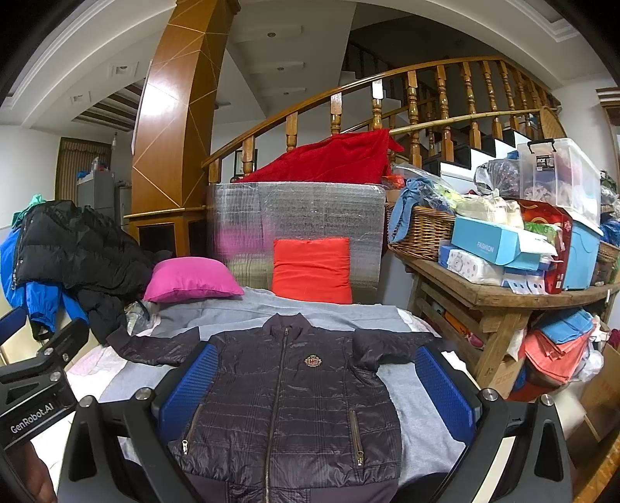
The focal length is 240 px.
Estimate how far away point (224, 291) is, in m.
0.88
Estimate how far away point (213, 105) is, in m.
1.18
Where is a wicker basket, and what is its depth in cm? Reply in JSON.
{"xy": [429, 226], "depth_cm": 86.2}
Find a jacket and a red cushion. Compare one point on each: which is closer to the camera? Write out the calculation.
Jacket: pixel (295, 418), depth ≈ 43.1 cm
Red cushion: pixel (310, 269), depth ≈ 120.2 cm
Comparison: 43.1 < 120.2
Closer: jacket
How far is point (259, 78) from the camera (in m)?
2.63
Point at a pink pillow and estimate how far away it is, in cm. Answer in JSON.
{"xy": [181, 278], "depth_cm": 80.5}
